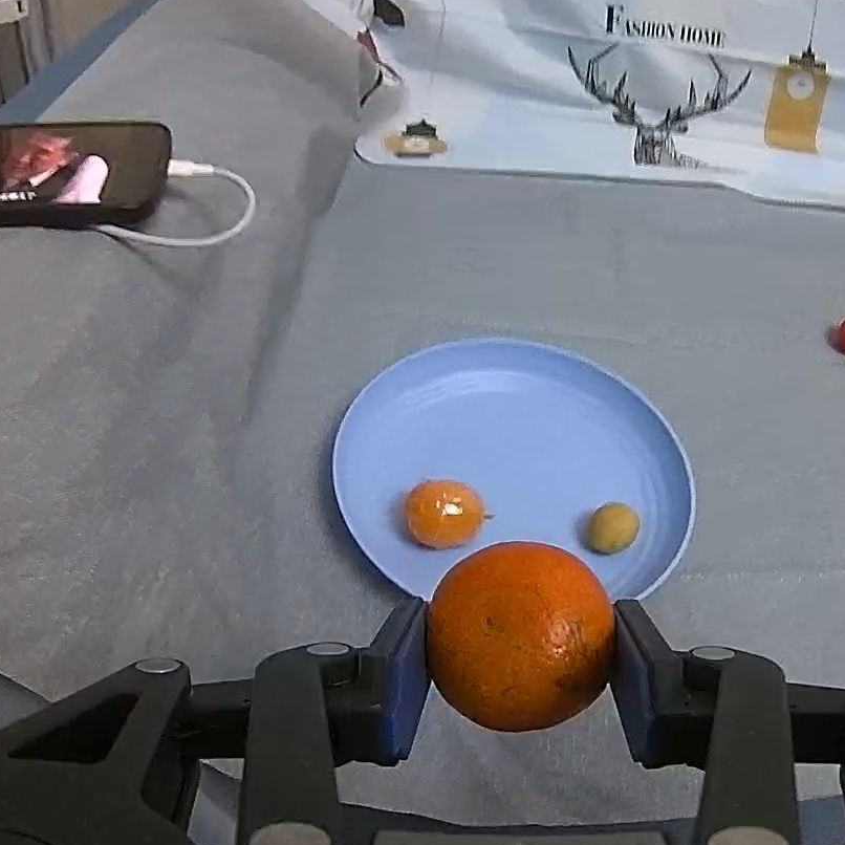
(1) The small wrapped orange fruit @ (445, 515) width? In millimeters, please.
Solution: 43mm.
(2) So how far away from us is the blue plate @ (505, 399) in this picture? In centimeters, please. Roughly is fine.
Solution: 48cm.
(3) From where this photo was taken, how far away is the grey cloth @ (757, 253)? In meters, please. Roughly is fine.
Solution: 0.64m.
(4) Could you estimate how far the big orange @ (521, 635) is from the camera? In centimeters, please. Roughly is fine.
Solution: 13cm.
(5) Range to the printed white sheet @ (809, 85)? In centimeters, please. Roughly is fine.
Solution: 72cm.
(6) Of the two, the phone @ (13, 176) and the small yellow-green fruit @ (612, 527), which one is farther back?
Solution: The small yellow-green fruit.
